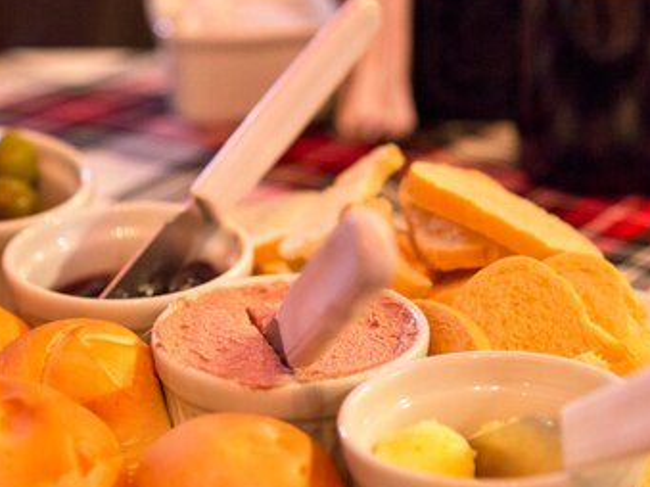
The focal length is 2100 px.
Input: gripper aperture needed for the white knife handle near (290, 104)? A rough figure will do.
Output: 15 mm
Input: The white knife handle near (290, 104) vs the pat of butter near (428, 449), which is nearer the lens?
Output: The pat of butter
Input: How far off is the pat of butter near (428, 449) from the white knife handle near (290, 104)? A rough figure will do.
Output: 152 mm
